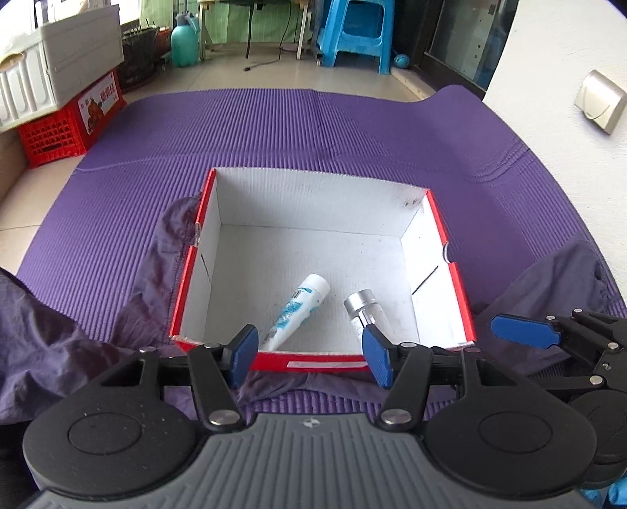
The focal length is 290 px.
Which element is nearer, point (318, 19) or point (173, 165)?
point (173, 165)

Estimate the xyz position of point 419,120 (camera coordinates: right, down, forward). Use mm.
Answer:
(346, -444, 811)

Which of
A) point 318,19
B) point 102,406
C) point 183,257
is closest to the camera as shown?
point 102,406

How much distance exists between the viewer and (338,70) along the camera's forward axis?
110.7 cm

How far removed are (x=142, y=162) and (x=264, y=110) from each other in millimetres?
361

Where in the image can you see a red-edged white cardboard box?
(314, 362)

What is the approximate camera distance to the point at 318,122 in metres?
0.70

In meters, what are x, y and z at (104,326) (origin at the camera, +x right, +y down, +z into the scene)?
(-0.273, 0.089, 0.311)

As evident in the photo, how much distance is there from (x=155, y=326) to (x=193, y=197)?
0.20 m

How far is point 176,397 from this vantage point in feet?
0.86

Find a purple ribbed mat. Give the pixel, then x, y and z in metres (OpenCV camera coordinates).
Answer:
(274, 129), at (-0.085, -0.313, 0.656)

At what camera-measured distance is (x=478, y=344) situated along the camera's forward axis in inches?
12.61

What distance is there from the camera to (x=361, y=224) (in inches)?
16.39

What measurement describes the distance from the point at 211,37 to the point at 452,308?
174.8 centimetres

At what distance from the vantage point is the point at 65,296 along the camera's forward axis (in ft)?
1.06

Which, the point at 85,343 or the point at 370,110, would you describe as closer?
the point at 85,343

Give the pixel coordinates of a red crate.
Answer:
(71, 118)

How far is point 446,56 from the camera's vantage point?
1105mm

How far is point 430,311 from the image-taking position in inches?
13.13

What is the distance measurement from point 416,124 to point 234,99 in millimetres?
552
